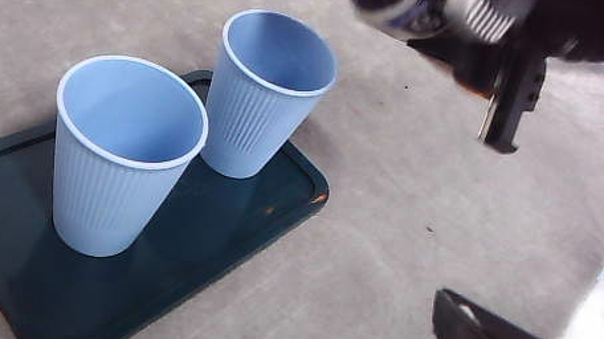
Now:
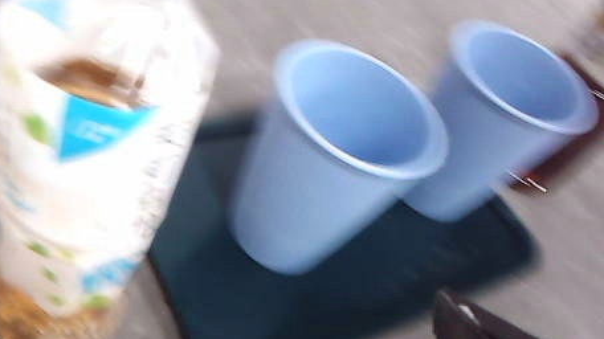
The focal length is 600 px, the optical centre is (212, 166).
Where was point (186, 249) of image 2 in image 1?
[12, 255]
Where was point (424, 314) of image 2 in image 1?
[232, 265]
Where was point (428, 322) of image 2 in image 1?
[237, 268]
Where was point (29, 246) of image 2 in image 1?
out of view
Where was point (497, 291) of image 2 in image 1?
[293, 227]
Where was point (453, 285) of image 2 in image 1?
[257, 235]
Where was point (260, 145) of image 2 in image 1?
[55, 156]
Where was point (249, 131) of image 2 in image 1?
hidden
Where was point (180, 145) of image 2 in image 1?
out of view
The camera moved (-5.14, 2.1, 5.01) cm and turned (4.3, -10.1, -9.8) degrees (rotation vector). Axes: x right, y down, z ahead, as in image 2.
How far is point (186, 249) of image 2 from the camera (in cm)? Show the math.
Same point in image 1: (12, 255)
Lens distortion: small
Corrected for the turn = (12, 255) rotated by (-4.3, 10.1, 9.8) degrees = (107, 271)
Disparity in x = 107 - 186 = -79 px
Pixels from centre = 107 - 212 = -105 px
Depth = (focal length * move right - pixels from centre * move ahead) / disparity = (600 * (-5.14) - (-105) * 5.01) / (-79) = (-3084 - (-526.05)) / (-79) = -2557.95 / (-79) = 32.4 cm
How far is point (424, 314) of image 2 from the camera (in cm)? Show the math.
Same point in image 1: (232, 265)
Lens distortion: small
Corrected for the turn = (232, 265) rotated by (-4.3, 10.1, 9.8) degrees = (318, 325)
Disparity in x = 318 - 424 = -106 px
Pixels from centre = 318 - 212 = 106 px
Depth = (focal length * move right - pixels from centre * move ahead) / disparity = (600 * (-5.14) - 106 * 5.01) / (-106) = (-3084 - 531.06) / (-106) = -3615.06 / (-106) = 34.1 cm
